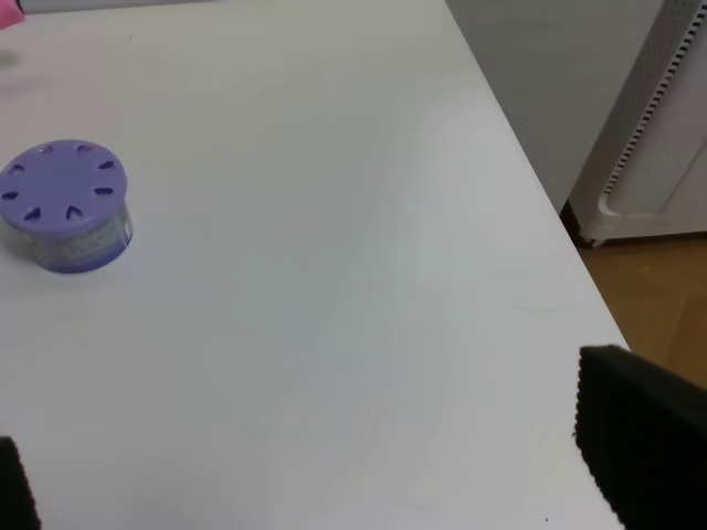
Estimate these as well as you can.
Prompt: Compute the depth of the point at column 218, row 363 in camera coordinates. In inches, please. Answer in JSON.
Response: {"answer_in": 15.0}

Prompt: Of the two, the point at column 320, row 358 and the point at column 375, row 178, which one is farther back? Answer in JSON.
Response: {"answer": "point at column 375, row 178"}

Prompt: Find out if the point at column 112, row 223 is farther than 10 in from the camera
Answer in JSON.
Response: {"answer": true}

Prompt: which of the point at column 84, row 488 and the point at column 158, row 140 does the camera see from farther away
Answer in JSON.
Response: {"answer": "point at column 158, row 140"}

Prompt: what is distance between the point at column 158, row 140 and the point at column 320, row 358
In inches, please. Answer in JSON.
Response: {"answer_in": 8.6}

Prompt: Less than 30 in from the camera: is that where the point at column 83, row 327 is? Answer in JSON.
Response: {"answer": true}

